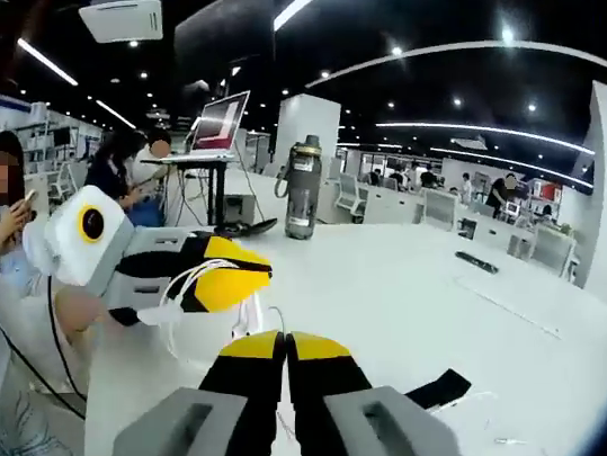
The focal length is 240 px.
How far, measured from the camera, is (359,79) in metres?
3.58

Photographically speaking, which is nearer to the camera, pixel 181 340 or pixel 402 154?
pixel 181 340

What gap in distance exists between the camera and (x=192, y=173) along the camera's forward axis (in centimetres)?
178.0

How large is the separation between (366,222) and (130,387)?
10.416 ft

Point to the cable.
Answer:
[183,282]

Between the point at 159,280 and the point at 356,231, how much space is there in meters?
0.64

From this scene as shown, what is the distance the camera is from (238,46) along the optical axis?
623 millimetres

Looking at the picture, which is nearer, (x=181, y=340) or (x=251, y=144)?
(x=181, y=340)

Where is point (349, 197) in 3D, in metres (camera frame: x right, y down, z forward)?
(0.680, -0.445, 3.436)

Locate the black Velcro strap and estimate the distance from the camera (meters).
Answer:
[437, 390], 0.157 meters

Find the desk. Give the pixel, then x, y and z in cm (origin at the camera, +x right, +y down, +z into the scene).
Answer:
[410, 288], at (18.7, 10.4, 37.4)

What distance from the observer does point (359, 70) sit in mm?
3268

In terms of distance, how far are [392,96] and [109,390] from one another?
16.396 feet

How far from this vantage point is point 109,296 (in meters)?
0.13

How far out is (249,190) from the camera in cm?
225.2

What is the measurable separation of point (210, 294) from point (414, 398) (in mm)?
193

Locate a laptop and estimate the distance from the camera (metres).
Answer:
(220, 118), 0.813 metres

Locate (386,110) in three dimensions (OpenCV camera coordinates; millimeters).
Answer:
(1882, -2570, 4584)

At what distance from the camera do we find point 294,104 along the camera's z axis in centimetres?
435.3

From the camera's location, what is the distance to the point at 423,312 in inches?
11.82

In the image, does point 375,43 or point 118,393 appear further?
point 375,43

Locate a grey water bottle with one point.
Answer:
(303, 187)
